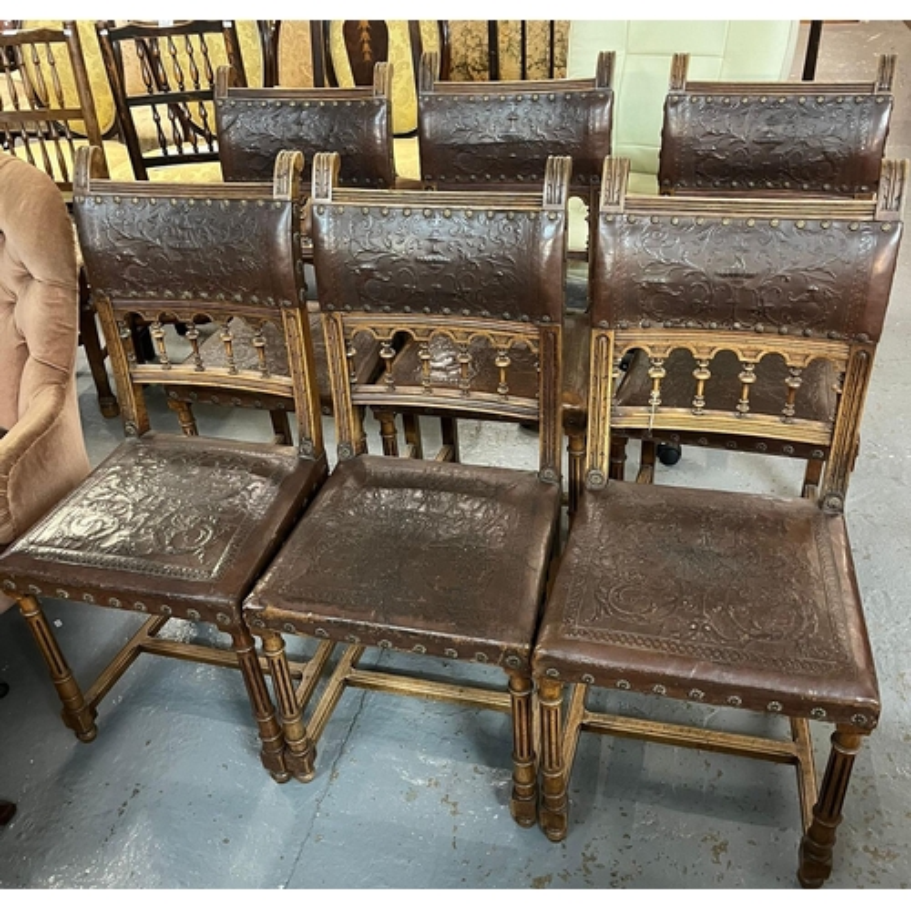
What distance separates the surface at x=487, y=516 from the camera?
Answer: Around 2.11 metres.
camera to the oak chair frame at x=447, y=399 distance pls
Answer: That's 2.22 metres.
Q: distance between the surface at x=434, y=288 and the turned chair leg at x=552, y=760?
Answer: It's about 0.78 metres.
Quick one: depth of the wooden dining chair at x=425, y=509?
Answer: It's roughly 2.13 metres from the lens.
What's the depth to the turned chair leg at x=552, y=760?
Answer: Looks like 2.03 metres.
